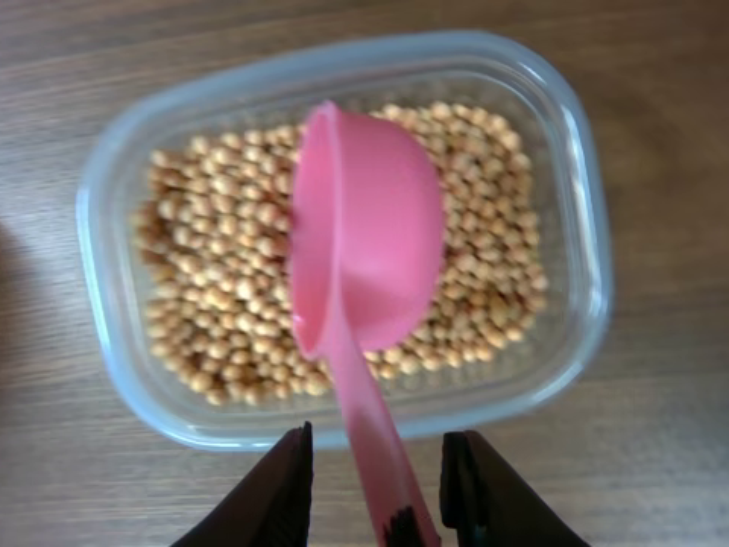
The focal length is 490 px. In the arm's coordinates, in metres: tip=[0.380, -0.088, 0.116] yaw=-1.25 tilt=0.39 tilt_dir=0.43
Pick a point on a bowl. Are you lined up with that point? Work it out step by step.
Bowl: pixel (459, 67)
Going straight down, the gripper lands at: (396, 361)
Offset right in the image ≈ 0.019 m
Offset up in the image ≈ 0.095 m
Image right, in the arm's axes = (cos(yaw), sin(yaw)) = (cos(-1.25), sin(-1.25)) = (0.315, -0.949)
Image up, in the arm's axes = (-sin(yaw), cos(yaw)) = (0.949, 0.315)
Move = offset right × image right + offset up × image up = 0.019 × (0.315, -0.949) + 0.095 × (0.949, 0.315) = (0.096, 0.012) m
Goal = tip + move = (0.380, -0.088) + (0.096, 0.012) = (0.476, -0.076) m
Length of the move = √(0.096² + 0.012²) = 0.097 m
Lined up (within 0.02 m)? 0.097 ≥ 0.02, so no
